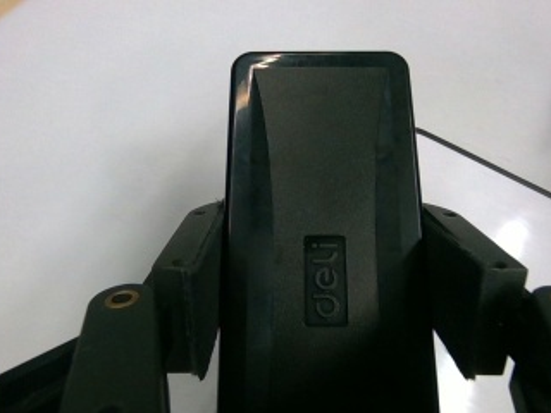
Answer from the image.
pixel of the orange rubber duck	no orange rubber duck in view
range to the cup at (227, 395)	no cup visible
